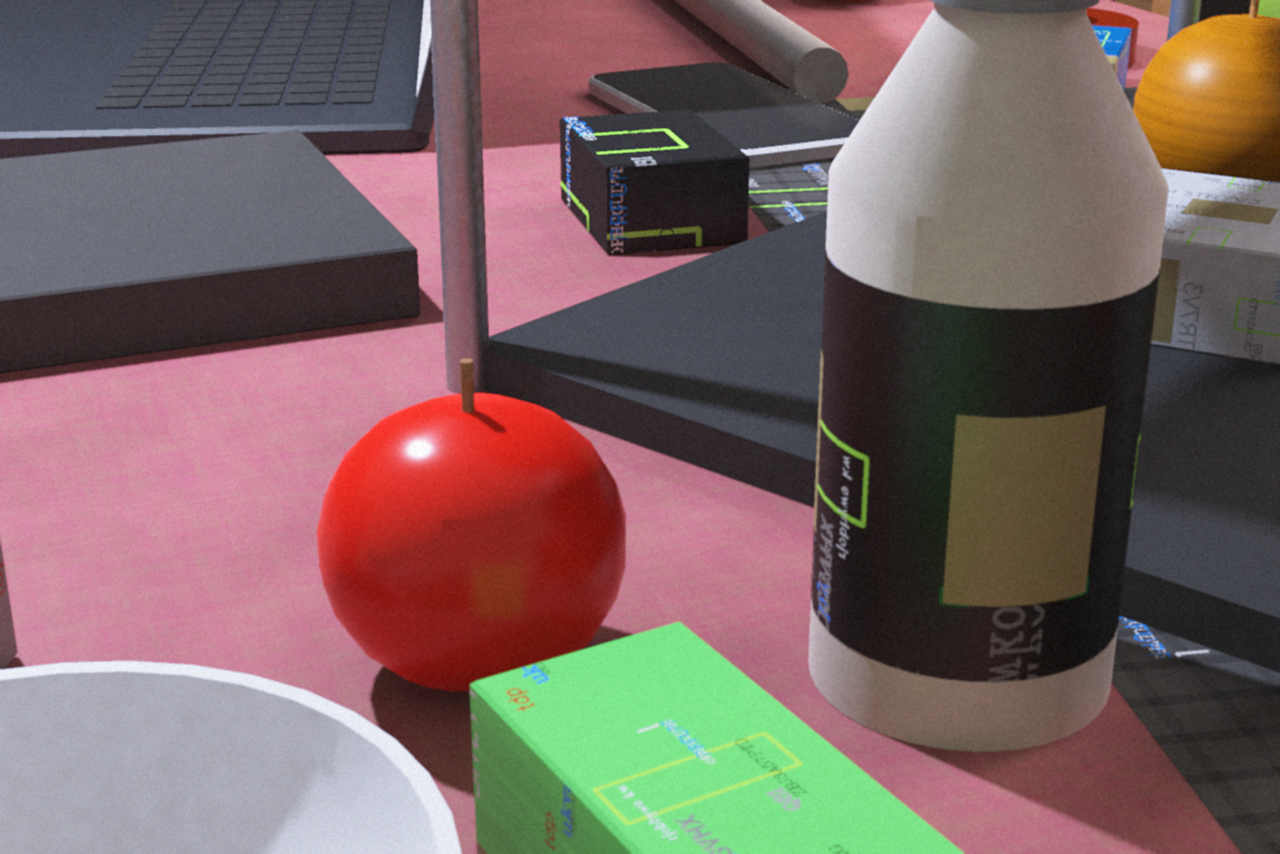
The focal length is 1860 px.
camera depth of the phone at pixel column 734, row 110:
76.8 centimeters.
the laptop at pixel column 214, row 73 distance from lens:
81.0 centimeters.
far object point column 272, row 183 vs point column 562, row 749:
Point column 272, row 183.
d(point column 562, row 749, the phone at pixel column 734, row 110):
53.2 centimeters.
point column 800, row 682 camera distance:
37.0 centimeters.
the box at pixel column 654, row 181 camera distance:
61.3 centimeters.
